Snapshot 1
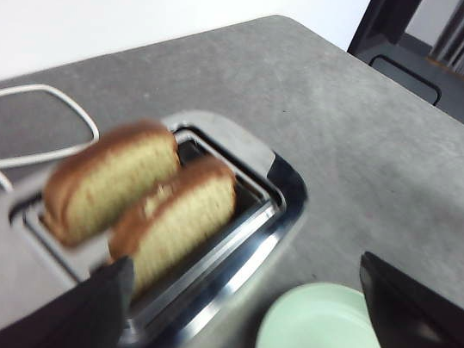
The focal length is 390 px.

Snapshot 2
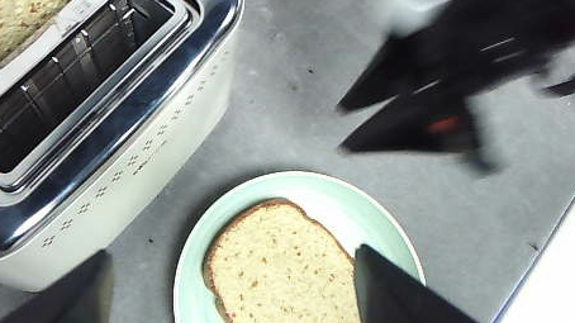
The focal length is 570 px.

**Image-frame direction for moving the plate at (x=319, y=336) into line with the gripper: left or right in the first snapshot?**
left

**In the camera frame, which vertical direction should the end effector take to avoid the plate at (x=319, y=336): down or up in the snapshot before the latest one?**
up

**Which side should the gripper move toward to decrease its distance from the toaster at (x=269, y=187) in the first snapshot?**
right

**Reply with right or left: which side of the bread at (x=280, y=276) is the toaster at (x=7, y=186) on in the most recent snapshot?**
left

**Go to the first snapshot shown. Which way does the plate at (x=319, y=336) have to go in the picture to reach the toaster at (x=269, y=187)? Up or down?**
up

